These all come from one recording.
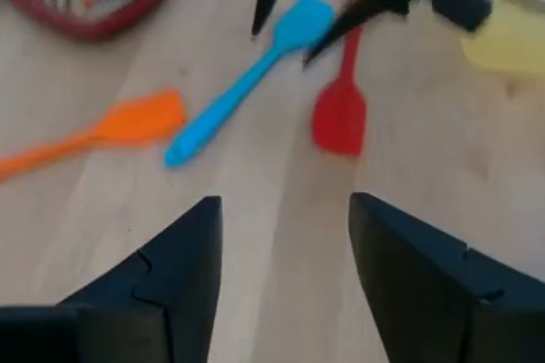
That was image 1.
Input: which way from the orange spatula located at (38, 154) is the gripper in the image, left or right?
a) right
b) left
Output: a
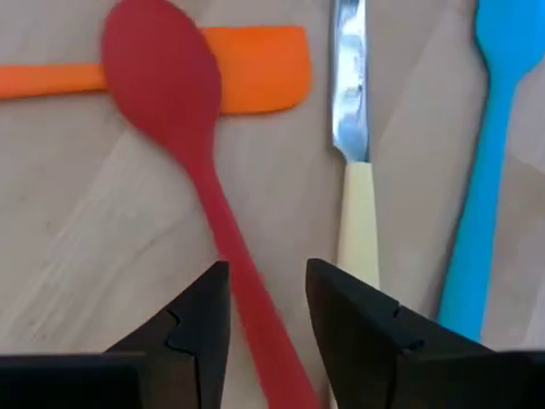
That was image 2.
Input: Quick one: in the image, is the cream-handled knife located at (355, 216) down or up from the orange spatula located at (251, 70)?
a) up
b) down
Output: b
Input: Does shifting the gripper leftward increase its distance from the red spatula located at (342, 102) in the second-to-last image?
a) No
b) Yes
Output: b
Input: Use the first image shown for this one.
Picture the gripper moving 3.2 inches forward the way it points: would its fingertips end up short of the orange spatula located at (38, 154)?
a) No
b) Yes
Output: b
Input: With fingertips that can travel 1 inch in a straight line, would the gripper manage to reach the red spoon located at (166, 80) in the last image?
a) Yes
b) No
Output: b
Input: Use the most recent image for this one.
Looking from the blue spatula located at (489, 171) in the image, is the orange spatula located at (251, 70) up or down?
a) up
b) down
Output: a
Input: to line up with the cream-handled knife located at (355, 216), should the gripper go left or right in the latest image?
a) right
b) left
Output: a
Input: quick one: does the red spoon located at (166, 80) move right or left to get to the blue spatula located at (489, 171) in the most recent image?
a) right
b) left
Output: a
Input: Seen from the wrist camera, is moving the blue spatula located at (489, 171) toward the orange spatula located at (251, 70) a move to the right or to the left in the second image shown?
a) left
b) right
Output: a
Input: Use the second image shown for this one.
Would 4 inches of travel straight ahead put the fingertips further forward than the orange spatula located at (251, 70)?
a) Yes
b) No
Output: a
